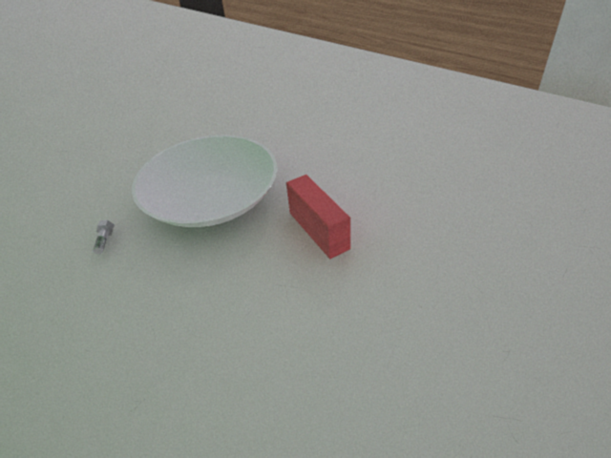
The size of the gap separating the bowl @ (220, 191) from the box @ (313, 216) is 0.014 m.
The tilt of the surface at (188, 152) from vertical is 38 degrees.
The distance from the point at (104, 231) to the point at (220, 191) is 0.105 m.
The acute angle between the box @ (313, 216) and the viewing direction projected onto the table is 26 degrees.
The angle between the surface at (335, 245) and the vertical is 0 degrees.
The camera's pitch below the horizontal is 43 degrees.
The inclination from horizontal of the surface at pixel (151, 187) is 47 degrees.
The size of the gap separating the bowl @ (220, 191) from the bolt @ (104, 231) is 0.031 m.
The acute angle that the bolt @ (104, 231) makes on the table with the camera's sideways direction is 84 degrees.
